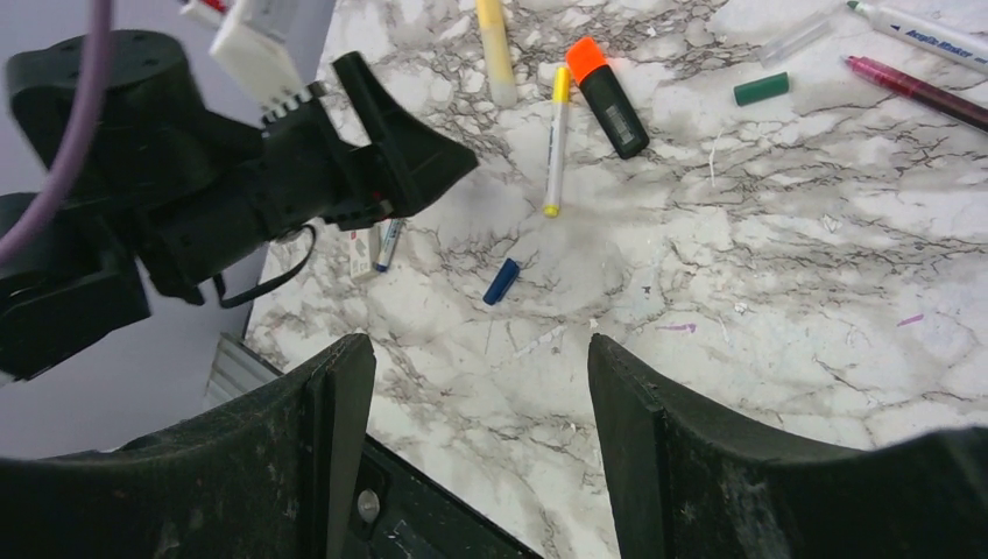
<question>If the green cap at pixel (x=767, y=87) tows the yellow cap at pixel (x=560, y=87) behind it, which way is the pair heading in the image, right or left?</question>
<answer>Right.</answer>
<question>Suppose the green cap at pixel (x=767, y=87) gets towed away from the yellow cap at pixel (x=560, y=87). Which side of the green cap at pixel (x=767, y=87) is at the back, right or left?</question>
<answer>Left.</answer>
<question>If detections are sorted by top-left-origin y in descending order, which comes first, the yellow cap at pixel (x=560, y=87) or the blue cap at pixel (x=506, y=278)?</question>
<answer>The blue cap.</answer>
